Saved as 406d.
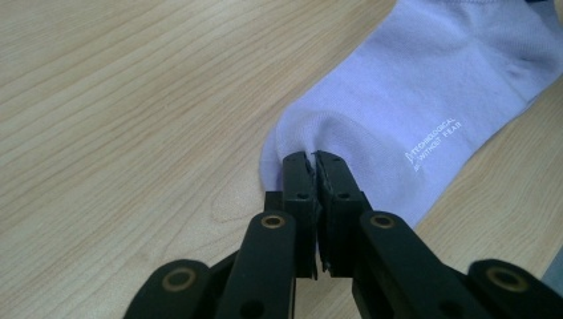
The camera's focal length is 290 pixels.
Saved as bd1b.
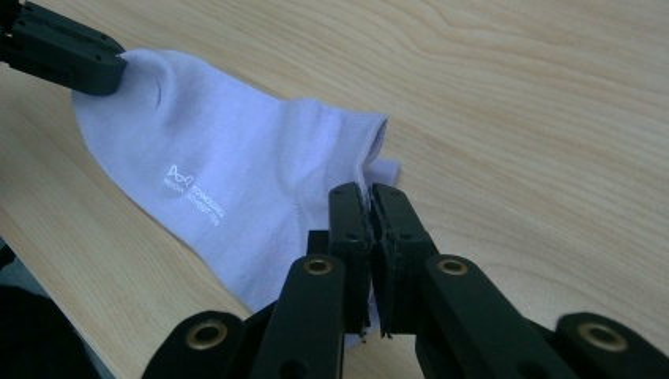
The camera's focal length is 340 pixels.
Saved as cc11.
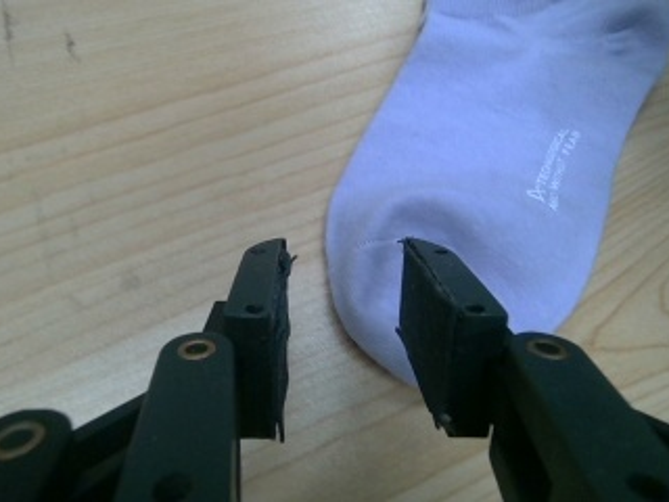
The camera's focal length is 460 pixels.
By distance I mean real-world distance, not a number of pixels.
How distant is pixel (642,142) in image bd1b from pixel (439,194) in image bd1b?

96 mm

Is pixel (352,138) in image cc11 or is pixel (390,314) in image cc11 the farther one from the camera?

pixel (352,138) in image cc11

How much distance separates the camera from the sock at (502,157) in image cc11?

156 mm

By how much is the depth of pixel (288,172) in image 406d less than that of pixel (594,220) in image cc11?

58 mm

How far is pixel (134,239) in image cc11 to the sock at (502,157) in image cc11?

122 mm

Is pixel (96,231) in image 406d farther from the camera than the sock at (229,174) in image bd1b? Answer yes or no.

no

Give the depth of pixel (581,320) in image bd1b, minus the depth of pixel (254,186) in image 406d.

-90 mm

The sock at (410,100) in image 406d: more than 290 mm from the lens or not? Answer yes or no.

no

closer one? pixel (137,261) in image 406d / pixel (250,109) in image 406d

pixel (137,261) in image 406d

